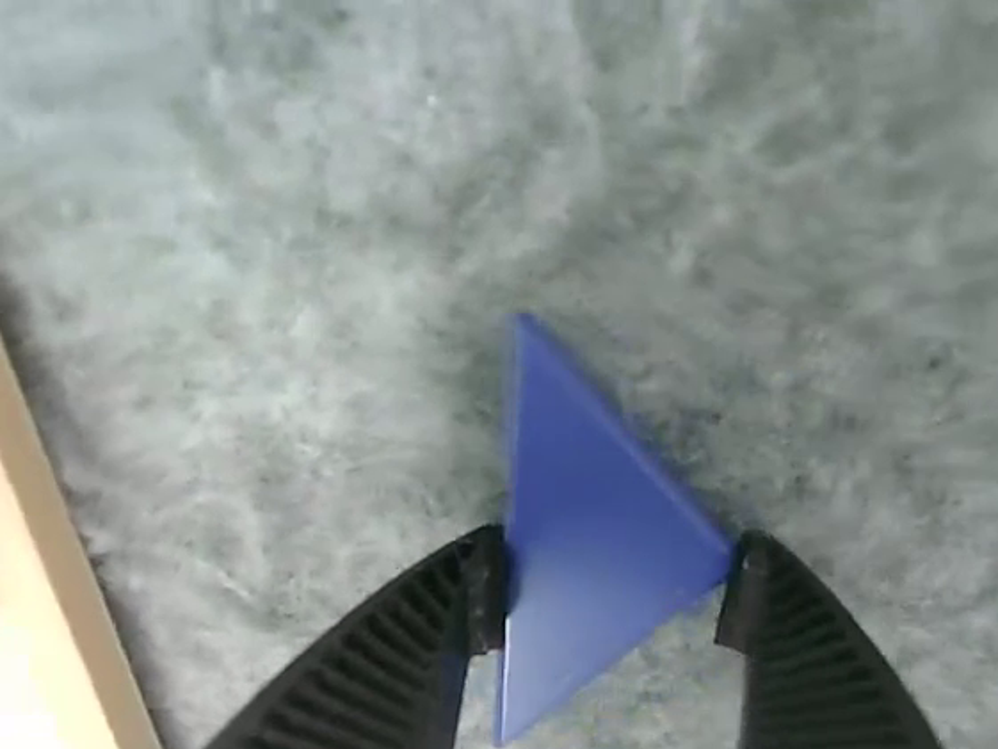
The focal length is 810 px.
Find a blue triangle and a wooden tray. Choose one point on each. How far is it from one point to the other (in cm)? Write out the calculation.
Blue triangle: pixel (614, 550), depth ≈ 11.5 cm
Wooden tray: pixel (77, 733), depth ≈ 13.3 cm
Gap across the image ≈ 9.3 cm
Depth gap = 13.3 − 11.5 = 1.8 cm
Total distance = √(gap across the image² + depth gap²) = √(9.3² + 1.8²) = 9.5 cm
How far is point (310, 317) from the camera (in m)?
0.118
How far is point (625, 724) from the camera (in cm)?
13.3
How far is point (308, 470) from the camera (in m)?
0.125
